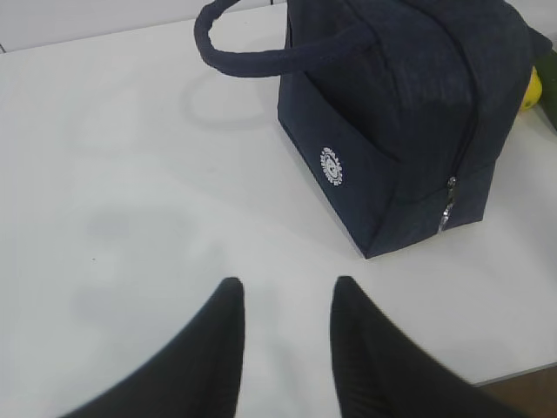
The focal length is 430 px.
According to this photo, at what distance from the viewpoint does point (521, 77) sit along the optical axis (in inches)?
11.45

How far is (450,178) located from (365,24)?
13.1cm

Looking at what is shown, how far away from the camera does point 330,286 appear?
14.85 inches

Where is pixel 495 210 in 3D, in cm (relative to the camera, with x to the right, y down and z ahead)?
(20.9, 1.5, 41.5)

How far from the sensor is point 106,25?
0.63m

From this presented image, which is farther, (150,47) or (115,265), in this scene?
(150,47)

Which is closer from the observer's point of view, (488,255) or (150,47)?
(488,255)

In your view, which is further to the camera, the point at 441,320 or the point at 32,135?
the point at 32,135

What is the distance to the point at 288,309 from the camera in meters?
0.37

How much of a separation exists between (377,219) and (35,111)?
0.45 m

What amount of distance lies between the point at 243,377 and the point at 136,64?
442 millimetres

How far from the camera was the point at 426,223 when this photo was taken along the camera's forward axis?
36.3 centimetres

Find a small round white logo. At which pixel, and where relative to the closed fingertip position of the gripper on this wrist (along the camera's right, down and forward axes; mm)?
(332, 165), offset (45, -61, 261)

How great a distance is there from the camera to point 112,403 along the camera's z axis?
6.4 cm

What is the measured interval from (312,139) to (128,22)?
39.8cm

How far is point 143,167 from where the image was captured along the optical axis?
0.47m

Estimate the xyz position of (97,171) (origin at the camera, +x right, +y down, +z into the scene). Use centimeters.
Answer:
(-19.9, -2.6, 47.5)

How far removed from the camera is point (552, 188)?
1.398 ft
